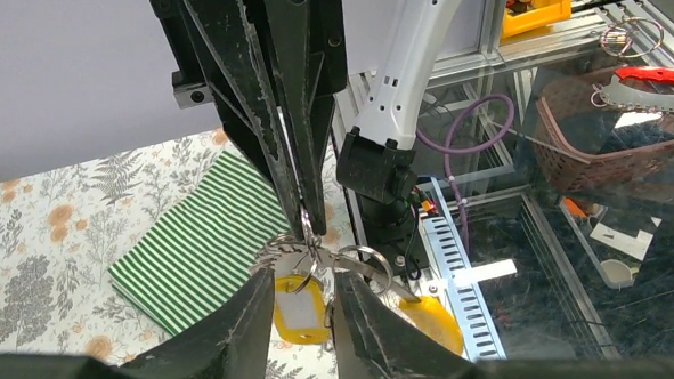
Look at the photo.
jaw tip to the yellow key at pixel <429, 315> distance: 0.058 m.
